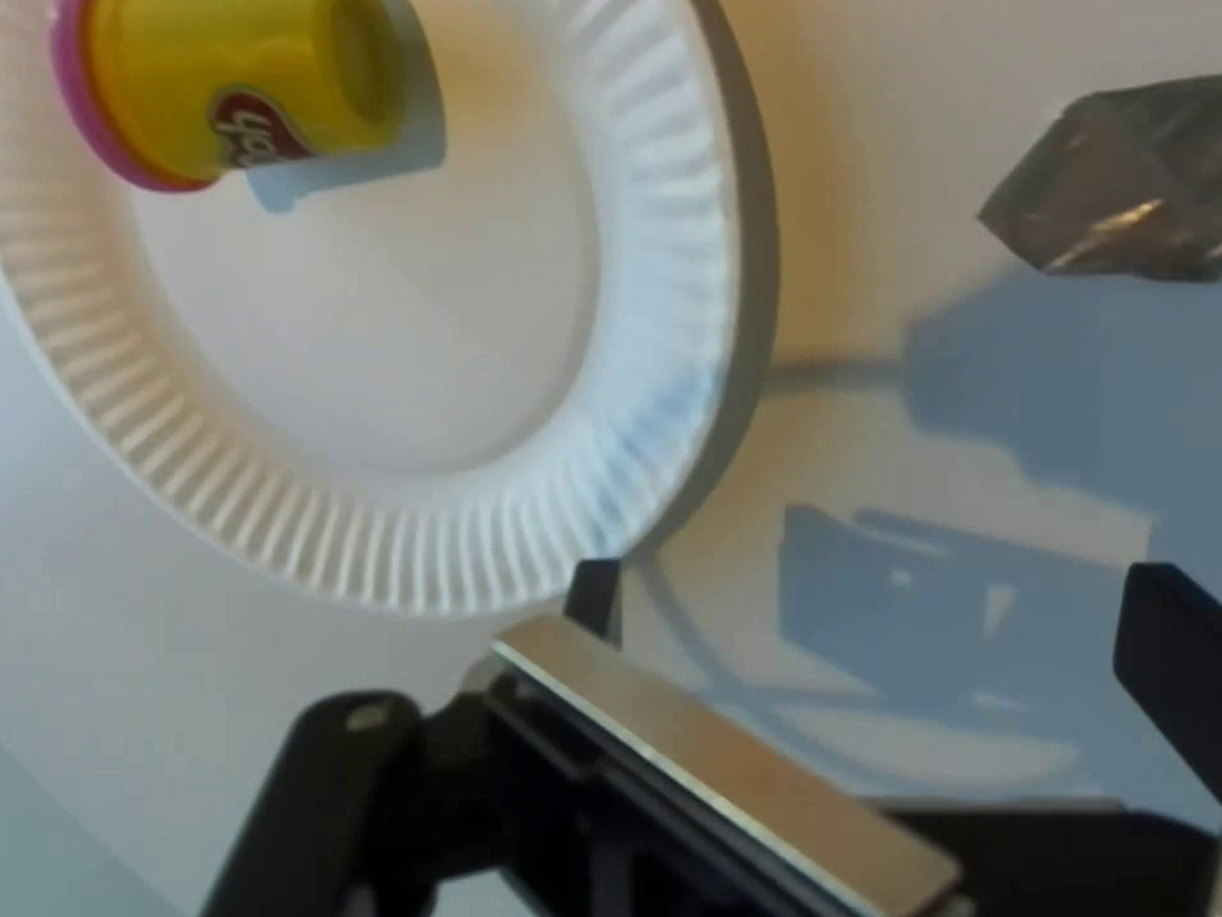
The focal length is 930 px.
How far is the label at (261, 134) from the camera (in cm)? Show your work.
Actual size ≈ 1.6 cm
Edges: (254, 90), (266, 163)
Size in the image = √((266 - 254)² + (163 - 90)²) = 74 px
Depth = focal length · actual size / size in the image = 930 · 1.6 / 74 = 20.1 cm
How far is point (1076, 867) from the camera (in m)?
0.08
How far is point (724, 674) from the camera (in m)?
0.28
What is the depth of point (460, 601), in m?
0.27
